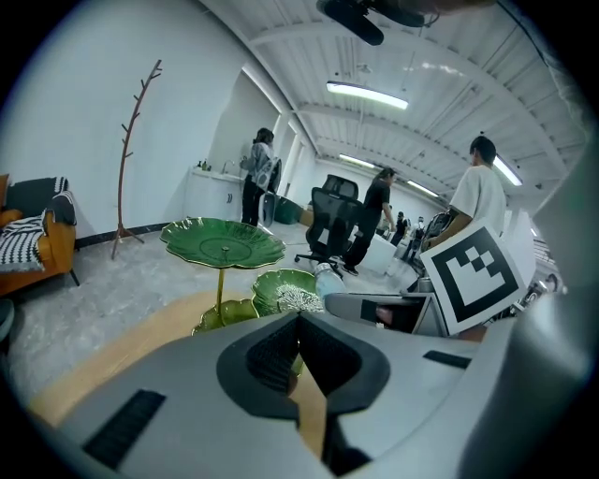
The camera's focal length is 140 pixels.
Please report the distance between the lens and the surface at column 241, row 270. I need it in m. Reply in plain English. I'd say 1.30 meters.
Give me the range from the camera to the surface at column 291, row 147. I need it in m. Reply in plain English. Its depth is about 3.65 meters.
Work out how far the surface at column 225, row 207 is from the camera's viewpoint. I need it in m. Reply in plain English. 1.70 meters, roughly.
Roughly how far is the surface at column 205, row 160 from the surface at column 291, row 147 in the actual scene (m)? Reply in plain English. About 2.84 meters.
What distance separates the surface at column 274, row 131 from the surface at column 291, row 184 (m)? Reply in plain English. ~2.11 meters
